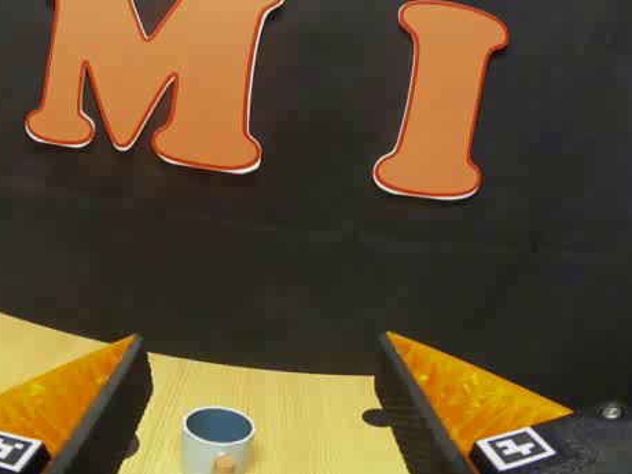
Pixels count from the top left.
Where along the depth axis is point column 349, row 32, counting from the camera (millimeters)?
508 millimeters.
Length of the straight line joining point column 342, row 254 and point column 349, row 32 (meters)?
0.340 meters.
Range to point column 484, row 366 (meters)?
0.704 meters.
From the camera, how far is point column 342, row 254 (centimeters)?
61.5 centimeters.
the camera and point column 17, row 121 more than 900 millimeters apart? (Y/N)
N.
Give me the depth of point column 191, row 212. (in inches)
22.6 inches.
